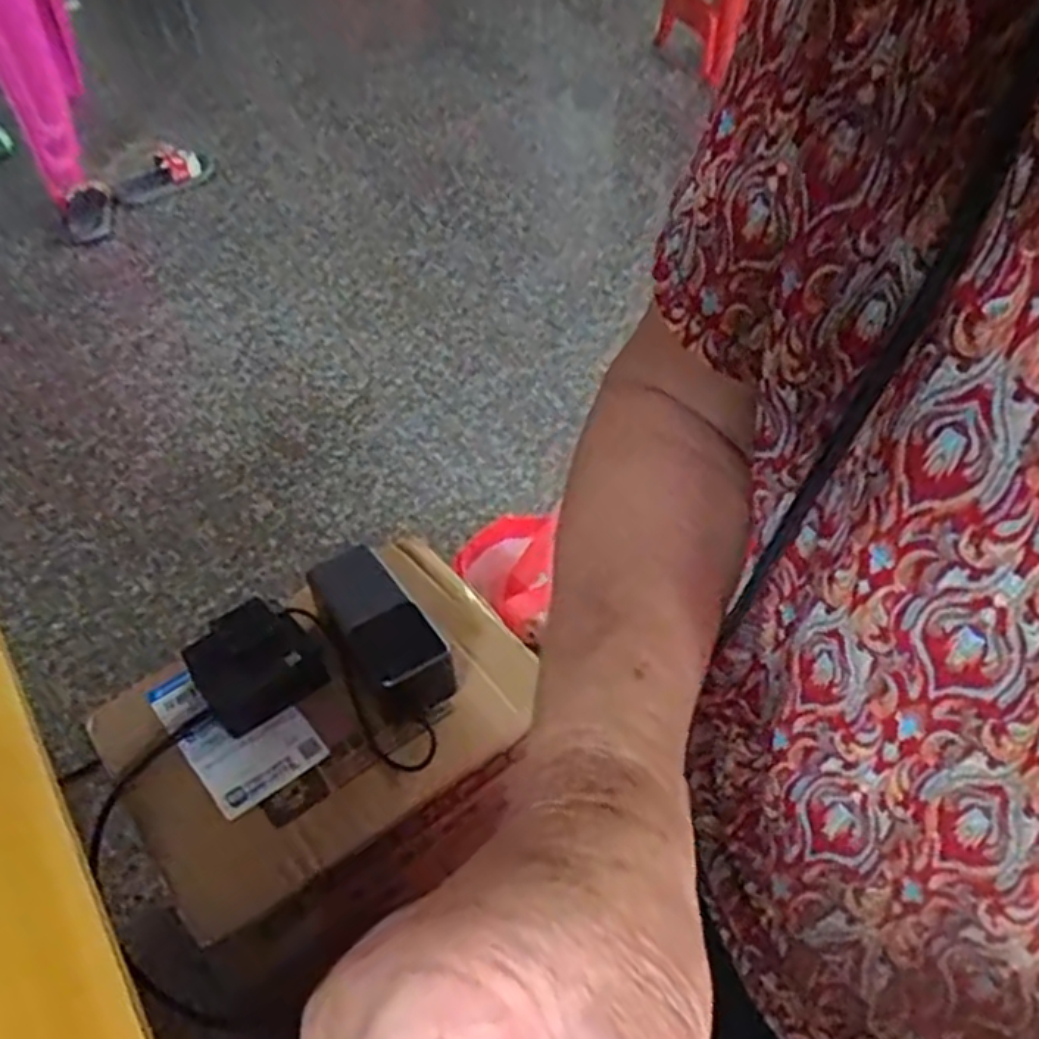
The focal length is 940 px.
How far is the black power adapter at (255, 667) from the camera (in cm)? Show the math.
Edges: (207, 708), (318, 642)
Physical size ≈ 8.9 cm
Size in the image = sqrt((318 - 207)^2 + (708 - 642)^2) = 129 px
Distance from the camera = focal length * physical size / size in the image = 940 * 8.9 / 129 = 64.9 cm
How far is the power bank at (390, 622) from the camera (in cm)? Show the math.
Edges: (329, 558), (435, 707)
Physical size ≈ 12.6 cm
Size in the image = sqrt((435 - 329)^2 + (707 - 558)^2) = 183 px
Distance from the camera = focal length * physical size / size in the image = 940 * 12.6 / 183 = 64.7 cm
